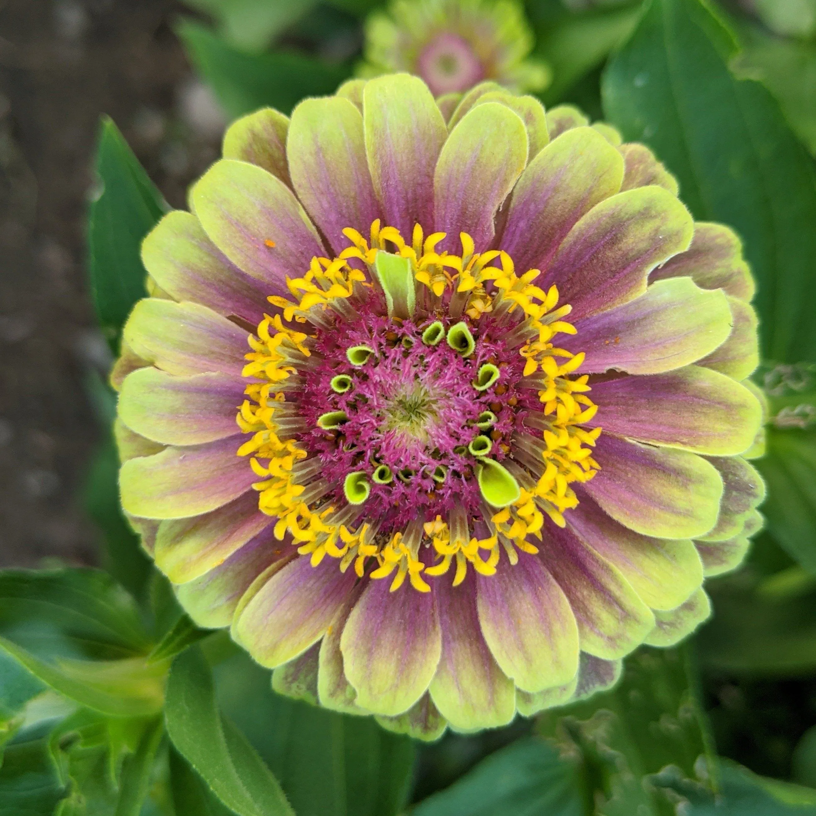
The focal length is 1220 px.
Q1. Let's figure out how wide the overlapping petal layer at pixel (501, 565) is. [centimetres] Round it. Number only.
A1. 8

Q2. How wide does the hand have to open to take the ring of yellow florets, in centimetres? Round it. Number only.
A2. 4

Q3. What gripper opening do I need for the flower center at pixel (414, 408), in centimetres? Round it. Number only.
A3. 4

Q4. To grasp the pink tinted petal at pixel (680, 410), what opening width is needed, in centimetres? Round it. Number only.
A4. 1

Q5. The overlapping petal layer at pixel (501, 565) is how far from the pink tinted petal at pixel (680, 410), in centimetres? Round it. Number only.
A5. 3

